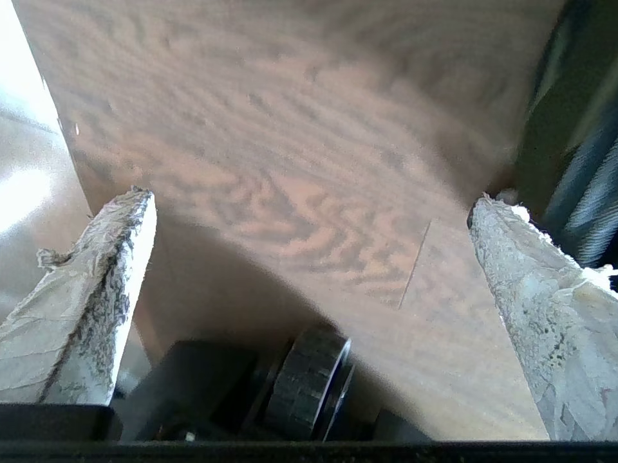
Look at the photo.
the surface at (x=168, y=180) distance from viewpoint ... 464 mm
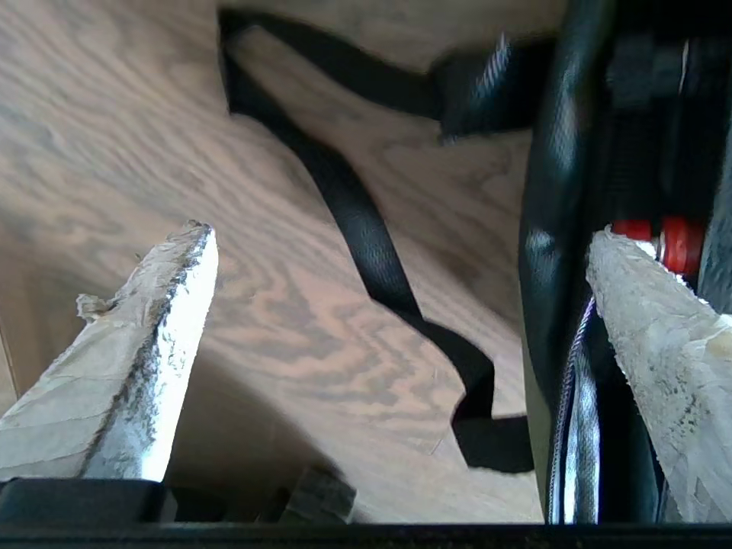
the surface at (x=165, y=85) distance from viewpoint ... 295 mm
